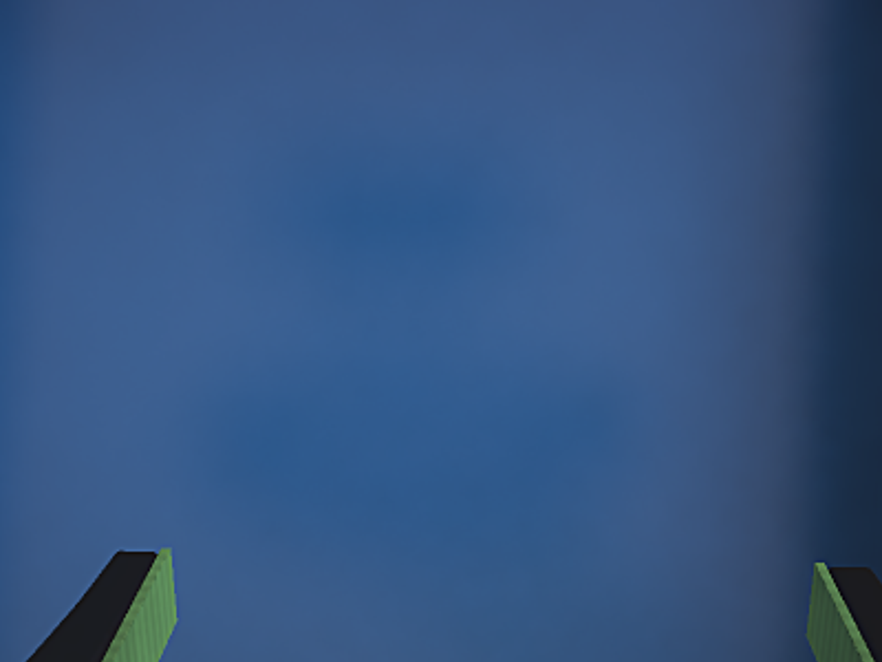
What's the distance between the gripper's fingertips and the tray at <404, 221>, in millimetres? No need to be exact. 51 mm
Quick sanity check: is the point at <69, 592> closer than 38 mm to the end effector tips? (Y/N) N
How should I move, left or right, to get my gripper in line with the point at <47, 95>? left
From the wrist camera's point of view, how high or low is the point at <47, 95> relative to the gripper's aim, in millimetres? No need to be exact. 34 mm up
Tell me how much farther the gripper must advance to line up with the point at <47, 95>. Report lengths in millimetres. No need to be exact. 47 mm
